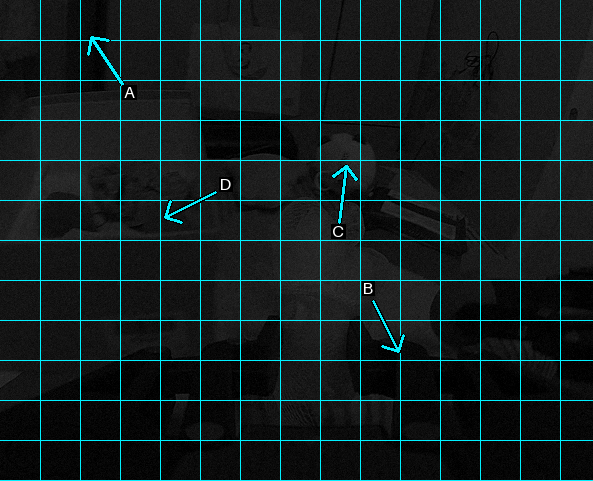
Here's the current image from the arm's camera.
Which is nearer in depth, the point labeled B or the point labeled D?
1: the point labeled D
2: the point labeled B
2
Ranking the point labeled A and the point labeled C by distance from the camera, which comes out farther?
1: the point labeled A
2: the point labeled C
1
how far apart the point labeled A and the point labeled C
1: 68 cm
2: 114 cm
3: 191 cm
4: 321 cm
2
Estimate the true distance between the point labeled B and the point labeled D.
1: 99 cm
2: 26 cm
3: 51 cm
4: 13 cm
2
